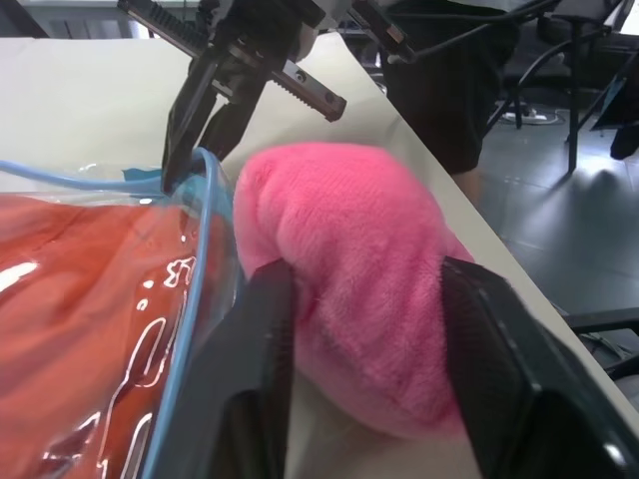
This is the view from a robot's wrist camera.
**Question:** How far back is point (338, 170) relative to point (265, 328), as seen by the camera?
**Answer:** 1.1 in

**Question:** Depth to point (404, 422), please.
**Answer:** 3.5 in

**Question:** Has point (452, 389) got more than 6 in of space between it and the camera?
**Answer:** no

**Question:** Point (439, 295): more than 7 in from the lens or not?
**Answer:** no

